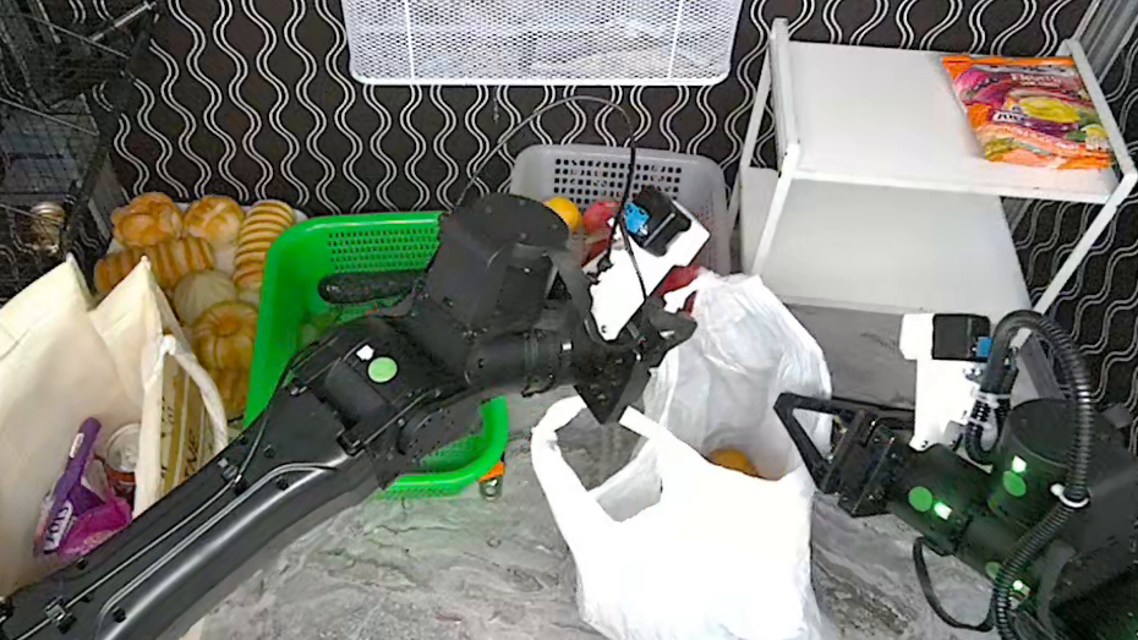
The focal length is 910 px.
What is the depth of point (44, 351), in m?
0.79
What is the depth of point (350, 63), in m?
0.94
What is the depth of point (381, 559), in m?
0.93
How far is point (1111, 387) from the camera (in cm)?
102.4
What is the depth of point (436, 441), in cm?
50.4
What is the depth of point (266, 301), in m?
1.04
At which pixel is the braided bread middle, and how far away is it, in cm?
(208, 252), 116.4 cm
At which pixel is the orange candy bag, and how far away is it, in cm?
(1023, 111), 81.2 cm
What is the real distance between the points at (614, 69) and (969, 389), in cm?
48.6
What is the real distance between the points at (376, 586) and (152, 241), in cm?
55.0
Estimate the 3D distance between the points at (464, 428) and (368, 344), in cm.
7.4
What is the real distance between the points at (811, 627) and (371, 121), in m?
0.77
